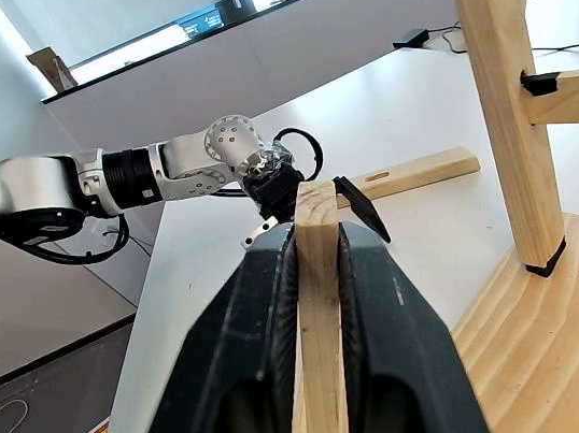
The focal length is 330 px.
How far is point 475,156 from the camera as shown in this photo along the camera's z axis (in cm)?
35.9

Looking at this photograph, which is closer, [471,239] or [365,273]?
[365,273]

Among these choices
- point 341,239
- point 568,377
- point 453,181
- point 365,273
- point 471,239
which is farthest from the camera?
point 453,181

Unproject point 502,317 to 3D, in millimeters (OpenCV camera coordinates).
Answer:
(145, 69, 213)

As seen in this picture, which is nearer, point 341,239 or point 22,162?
point 341,239

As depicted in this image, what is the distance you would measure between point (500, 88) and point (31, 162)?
0.395 m

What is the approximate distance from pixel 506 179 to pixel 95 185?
37.5 centimetres

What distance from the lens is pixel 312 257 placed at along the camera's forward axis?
0.316 feet

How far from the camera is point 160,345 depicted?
0.350m

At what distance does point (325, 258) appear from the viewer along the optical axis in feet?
0.315

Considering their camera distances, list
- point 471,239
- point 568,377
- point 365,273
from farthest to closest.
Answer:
1. point 471,239
2. point 568,377
3. point 365,273

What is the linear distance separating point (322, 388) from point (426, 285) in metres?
0.185

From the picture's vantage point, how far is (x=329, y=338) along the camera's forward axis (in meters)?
0.107

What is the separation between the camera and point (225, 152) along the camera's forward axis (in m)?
0.347

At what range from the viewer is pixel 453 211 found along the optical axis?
33.0cm

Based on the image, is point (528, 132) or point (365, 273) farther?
point (528, 132)

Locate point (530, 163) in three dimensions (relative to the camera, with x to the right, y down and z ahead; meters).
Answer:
(0.144, -0.031, 0.186)

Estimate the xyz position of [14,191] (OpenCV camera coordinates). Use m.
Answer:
(-0.252, -0.022, 0.321)

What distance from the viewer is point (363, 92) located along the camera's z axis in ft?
2.491

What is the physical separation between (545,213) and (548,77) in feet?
0.293

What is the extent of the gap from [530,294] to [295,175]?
21.7 centimetres

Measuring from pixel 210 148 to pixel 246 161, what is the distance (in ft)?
0.156

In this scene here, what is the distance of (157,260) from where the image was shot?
0.495m
